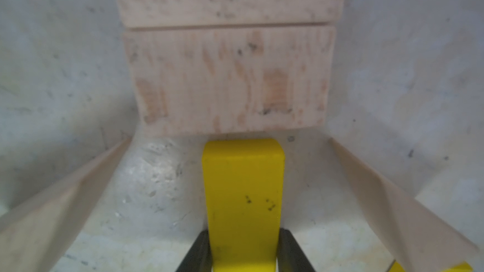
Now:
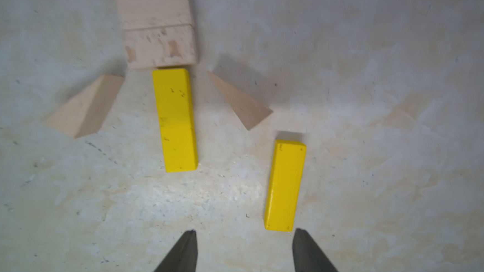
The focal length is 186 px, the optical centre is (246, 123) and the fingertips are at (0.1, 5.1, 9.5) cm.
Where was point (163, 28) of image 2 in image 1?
[257, 31]
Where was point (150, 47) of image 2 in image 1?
[212, 84]
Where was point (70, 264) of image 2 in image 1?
out of view
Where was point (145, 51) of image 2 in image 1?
[195, 97]
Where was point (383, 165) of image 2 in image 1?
out of view
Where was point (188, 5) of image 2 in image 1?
out of view
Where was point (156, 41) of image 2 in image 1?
[230, 69]
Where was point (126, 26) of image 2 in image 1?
[138, 18]
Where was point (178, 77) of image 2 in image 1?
[268, 173]
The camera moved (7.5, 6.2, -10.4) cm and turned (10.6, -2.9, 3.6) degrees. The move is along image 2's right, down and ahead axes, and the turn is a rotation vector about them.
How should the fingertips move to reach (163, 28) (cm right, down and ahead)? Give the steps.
Match in image 1: (257, 31)
Lens distortion: small
Corrected for the turn = (257, 31) rotated by (-10.6, 2.9, -3.6) degrees = (261, 70)
Parallax in x = 261 - 163 = 98 px
Pixels from centre = 261 - 246 = 15 px
Depth = (focal length × move right - pixels from centre × move ahead) / parallax = (186 × 7.5 - 15 × (-10.4)) / 98 = (1395 - (-156)) / 98 = 1551 / 98 = 15.8 cm
Right of the camera ≈ -7.1 cm
Down from the camera ≈ -7.6 cm
Offset = (right, down, depth) - fingertips = (-7.1, -7.6, 15.8) - (0.1, 5.1, 9.5) = (-7.2, -12.7, 6.3) cm
If I closed now, would that point be between the fingertips? no
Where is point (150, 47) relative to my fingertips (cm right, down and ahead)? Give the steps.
Match in image 1: (212, 84)
Lens distortion: small
Corrected for the turn = (212, 84) rotated by (-10.6, 2.9, -3.6) degrees = (221, 121)
Parallax in y = 121 - 47 = 74 px
Pixels from centre = 121 - 123 = -2 px
Depth = (focal length × move down - pixels from centre × move ahead) / parallax = (186 × 6.2 - (-2) × (-10.4)) / 74 = (1153.2 - 20.8) / 74 = 1132.4 / 74 = 15.3 cm
Right of the camera ≈ -7.9 cm
Down from the camera ≈ -5.9 cm
Offset = (right, down, depth) - fingertips = (-7.9, -5.9, 15.3) - (0.1, 5.1, 9.5) = (-8.0, -11.0, 5.8) cm
If I closed now, would that point be between the fingertips? no
